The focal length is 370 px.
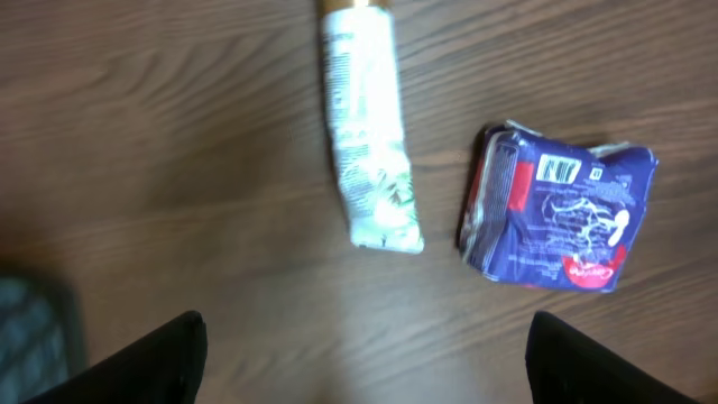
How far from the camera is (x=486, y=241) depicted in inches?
11.72

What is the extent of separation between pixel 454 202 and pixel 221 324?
24.5 centimetres

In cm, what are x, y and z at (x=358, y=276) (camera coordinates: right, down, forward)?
(-0.2, 6.8, 34.2)

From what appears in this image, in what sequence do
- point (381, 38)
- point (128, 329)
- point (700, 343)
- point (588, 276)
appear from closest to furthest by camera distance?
point (381, 38) → point (588, 276) → point (128, 329) → point (700, 343)

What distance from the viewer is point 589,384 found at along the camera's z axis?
62 millimetres

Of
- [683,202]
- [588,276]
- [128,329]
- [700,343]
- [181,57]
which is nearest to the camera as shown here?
[181,57]

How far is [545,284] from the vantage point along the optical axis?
0.990 ft

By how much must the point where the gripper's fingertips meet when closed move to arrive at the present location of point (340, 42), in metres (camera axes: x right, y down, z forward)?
(-0.013, -0.143, 0.151)

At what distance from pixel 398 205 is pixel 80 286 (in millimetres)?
288

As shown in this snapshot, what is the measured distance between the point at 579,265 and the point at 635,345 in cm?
19.3

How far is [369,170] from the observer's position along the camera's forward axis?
0.273 metres

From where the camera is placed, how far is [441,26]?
0.957 ft

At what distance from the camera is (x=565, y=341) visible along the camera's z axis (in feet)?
0.251

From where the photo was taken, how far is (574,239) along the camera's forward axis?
0.284 meters

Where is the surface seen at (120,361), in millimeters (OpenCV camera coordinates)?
(-45, 29, 67)

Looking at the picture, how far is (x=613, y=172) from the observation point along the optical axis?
0.275 m

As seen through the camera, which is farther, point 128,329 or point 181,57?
point 128,329

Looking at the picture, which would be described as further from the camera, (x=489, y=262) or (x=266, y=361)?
(x=266, y=361)

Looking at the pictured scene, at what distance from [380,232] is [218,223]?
142 millimetres

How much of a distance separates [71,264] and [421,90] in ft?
1.099

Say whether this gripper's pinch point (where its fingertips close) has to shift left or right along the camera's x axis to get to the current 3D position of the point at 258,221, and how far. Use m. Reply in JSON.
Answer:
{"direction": "left", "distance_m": 0.088}

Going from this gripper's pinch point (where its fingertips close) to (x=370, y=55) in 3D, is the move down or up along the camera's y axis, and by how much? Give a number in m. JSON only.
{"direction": "up", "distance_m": 0.135}

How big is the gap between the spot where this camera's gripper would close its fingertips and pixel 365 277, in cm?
25.0

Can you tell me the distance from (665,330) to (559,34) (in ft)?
1.116

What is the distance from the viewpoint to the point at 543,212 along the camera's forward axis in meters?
0.277

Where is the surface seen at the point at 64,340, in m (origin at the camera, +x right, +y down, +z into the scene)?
(-0.271, 0.125, 0.329)

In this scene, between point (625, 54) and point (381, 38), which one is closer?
point (381, 38)
